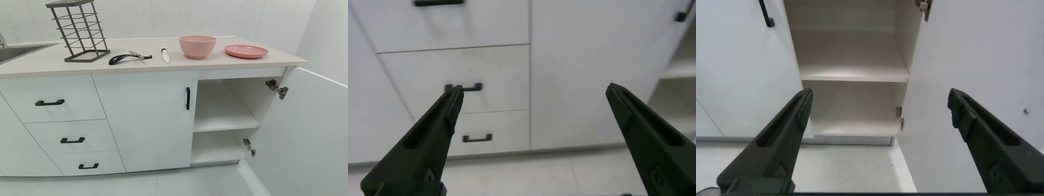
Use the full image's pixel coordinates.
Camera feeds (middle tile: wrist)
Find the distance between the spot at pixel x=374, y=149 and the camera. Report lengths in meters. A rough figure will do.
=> Depth: 0.67 m.
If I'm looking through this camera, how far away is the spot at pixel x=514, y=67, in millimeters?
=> It's about 517 mm away.
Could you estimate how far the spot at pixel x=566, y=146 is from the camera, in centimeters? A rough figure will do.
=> That's 75 cm.
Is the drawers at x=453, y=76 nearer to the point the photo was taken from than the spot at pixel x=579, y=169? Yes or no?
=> yes
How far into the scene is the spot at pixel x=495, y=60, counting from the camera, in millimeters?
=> Roughly 502 mm.
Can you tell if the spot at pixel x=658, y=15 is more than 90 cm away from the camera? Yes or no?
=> no
